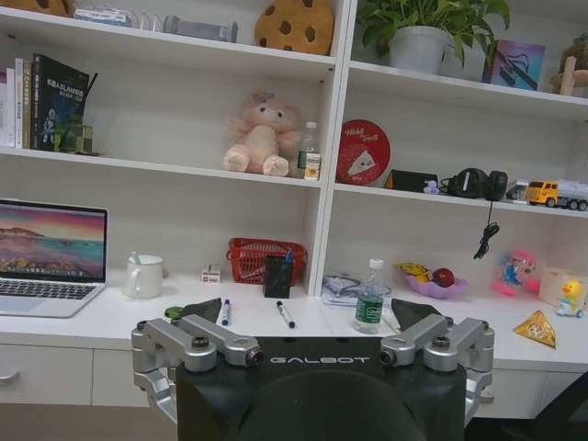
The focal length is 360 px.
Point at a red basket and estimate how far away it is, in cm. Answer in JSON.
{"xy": [248, 253], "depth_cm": 111.7}
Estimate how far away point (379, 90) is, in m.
1.220
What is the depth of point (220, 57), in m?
1.050
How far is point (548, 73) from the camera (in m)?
1.305
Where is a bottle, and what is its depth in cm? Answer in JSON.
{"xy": [370, 299], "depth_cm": 84.6}
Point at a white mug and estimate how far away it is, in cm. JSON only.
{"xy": [145, 275], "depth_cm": 91.5}
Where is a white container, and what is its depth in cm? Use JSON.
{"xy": [417, 46], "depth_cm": 103.5}
